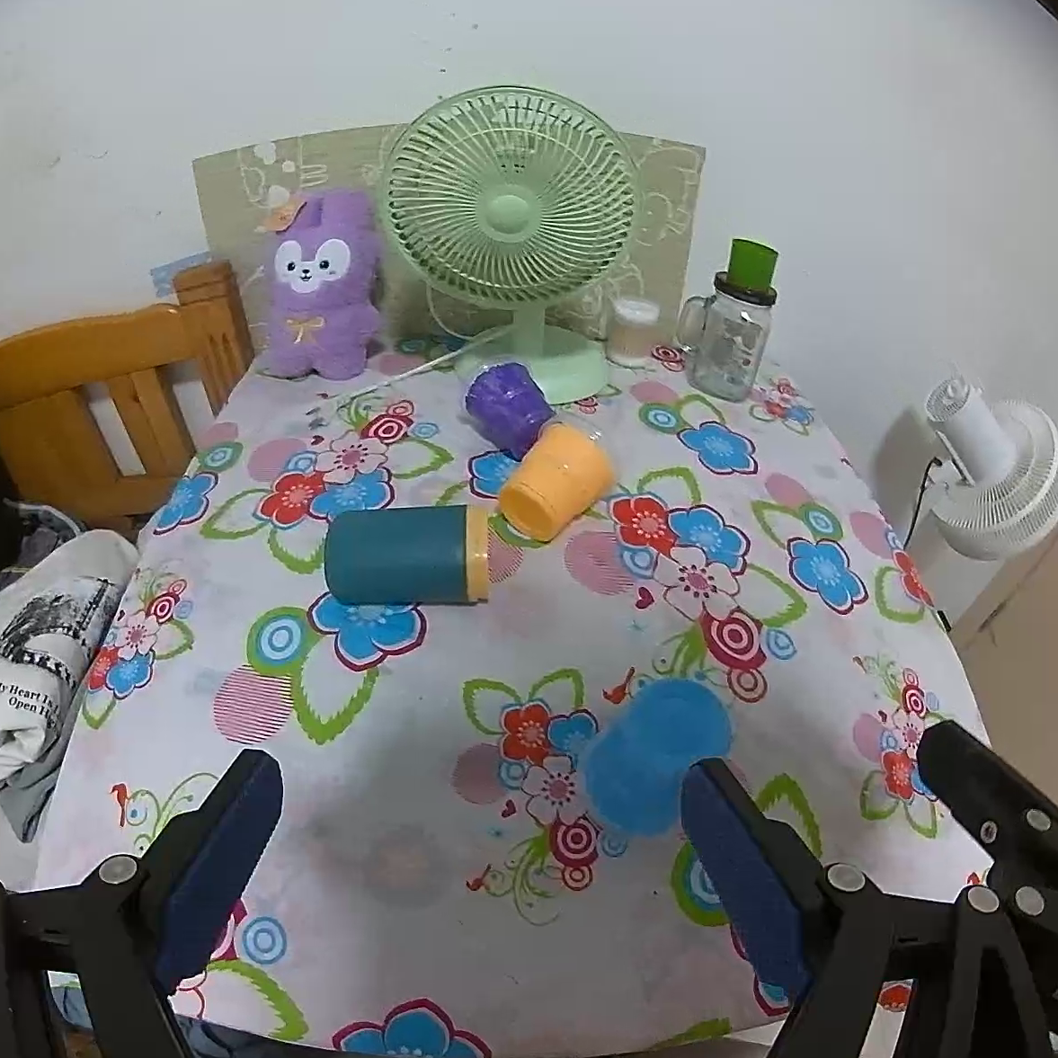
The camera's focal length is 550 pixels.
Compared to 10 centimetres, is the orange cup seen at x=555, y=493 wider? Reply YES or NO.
NO
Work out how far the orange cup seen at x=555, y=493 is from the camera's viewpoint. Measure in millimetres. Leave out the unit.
393
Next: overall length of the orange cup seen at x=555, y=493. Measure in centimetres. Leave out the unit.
9.2
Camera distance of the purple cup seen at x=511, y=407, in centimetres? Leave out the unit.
45.9
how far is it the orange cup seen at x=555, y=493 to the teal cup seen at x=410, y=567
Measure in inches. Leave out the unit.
4.8
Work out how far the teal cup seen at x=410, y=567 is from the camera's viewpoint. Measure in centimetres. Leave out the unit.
35.6
